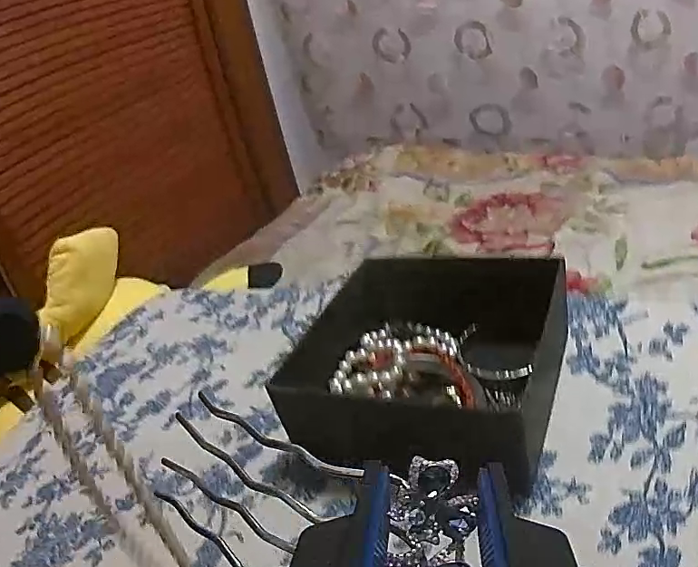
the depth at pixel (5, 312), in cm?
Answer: 12.1 centimetres.
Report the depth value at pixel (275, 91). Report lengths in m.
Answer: 2.318 metres.
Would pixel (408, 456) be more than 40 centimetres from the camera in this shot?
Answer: No.
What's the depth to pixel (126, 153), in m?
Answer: 1.089 metres.
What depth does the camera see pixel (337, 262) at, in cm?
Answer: 108.6 centimetres.
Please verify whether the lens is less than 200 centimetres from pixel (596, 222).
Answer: Yes.
